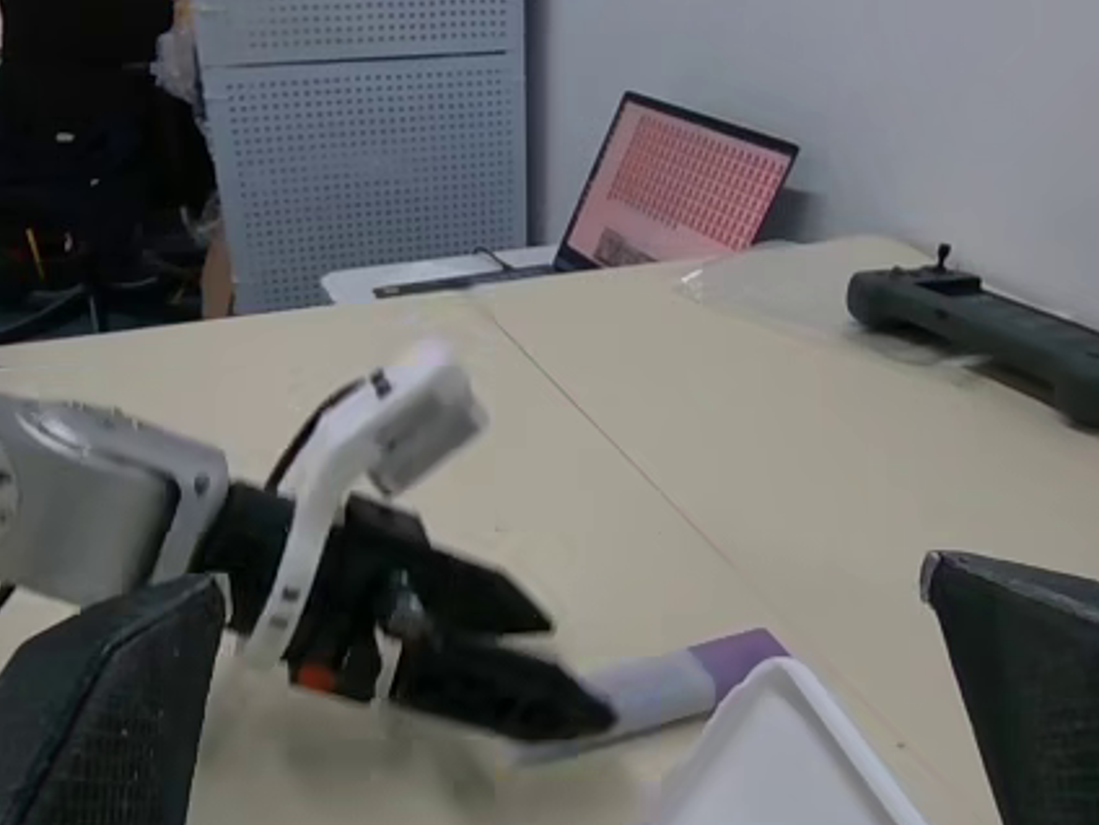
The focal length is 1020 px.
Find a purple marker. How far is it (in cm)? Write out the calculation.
Location: (677, 686)
Edges: (638, 660), (659, 726)
Size in the image = sqrt((659 - 638)^2 + (726 - 660)^2) = 69 px
Real size ≈ 2.6 cm
Depth = focal length * real size / size in the image = 1020 * 2.6 / 69 = 38.4 cm
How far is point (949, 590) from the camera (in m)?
0.100
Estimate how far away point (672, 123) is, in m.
1.116
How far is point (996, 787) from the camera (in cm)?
9.1
